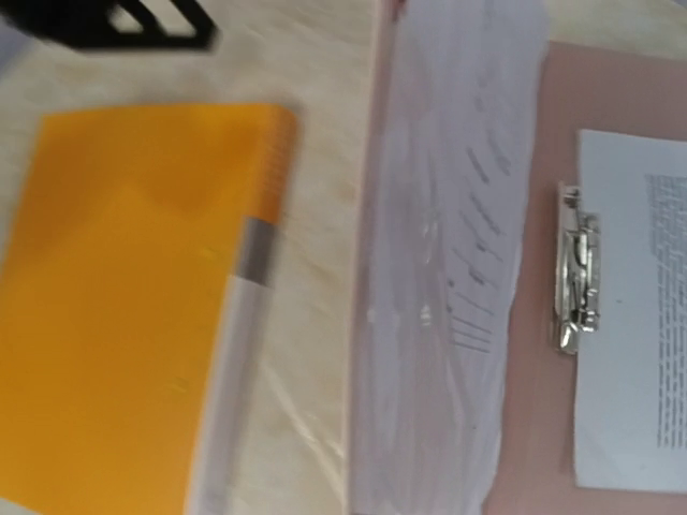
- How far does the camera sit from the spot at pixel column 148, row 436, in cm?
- About 33.5 cm from the camera.
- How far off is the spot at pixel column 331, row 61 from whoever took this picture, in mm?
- 404 mm, roughly.
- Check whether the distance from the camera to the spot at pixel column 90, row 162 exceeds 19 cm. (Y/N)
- Y.
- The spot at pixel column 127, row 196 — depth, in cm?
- Maybe 39.0 cm.
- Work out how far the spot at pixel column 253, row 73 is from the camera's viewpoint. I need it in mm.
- Its depth is about 417 mm.
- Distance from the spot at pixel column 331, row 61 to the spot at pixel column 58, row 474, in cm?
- 36.3 cm
